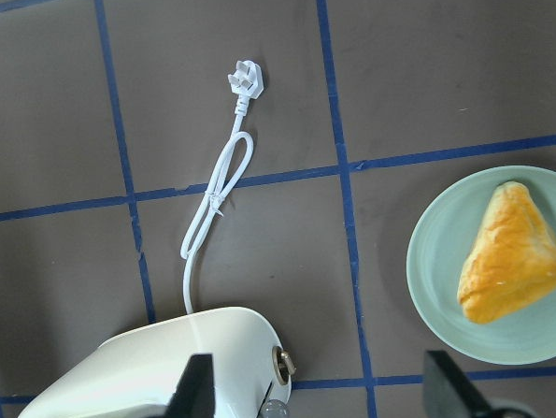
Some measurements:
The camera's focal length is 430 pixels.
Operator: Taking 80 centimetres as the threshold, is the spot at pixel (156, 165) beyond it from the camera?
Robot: nope
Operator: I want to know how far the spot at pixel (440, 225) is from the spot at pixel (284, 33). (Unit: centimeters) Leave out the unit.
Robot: 26
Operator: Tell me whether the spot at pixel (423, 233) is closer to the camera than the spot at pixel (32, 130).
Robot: yep
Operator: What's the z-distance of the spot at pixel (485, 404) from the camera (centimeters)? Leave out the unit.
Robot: 11
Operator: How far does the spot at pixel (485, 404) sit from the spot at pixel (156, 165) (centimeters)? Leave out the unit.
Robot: 44
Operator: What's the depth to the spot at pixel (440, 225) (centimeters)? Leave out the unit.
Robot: 44
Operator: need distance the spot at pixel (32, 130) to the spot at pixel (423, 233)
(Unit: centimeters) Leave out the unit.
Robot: 46
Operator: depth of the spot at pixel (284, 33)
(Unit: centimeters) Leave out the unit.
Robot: 45
